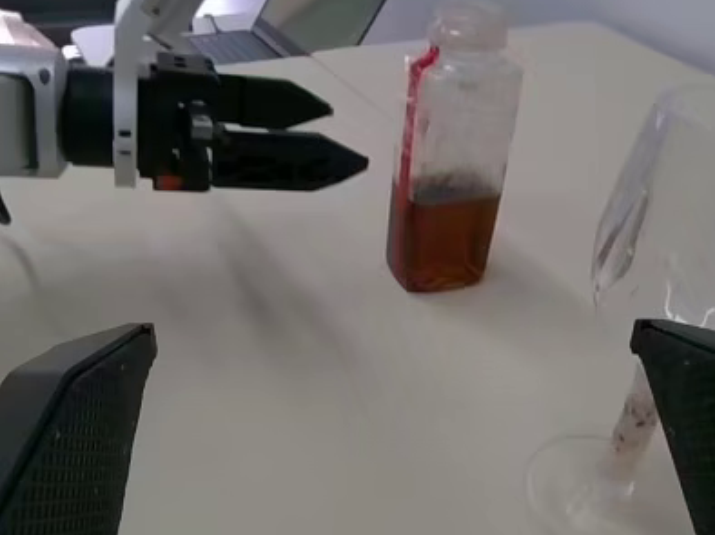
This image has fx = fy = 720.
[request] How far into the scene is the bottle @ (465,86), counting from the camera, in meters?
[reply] 0.335m, roughly.
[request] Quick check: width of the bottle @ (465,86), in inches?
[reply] 2.1in wide.
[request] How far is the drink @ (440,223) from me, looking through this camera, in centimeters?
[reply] Around 37.9cm.
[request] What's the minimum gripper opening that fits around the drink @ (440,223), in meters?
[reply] 0.057m
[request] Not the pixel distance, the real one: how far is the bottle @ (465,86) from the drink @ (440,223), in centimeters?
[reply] Around 7.6cm, point to point.
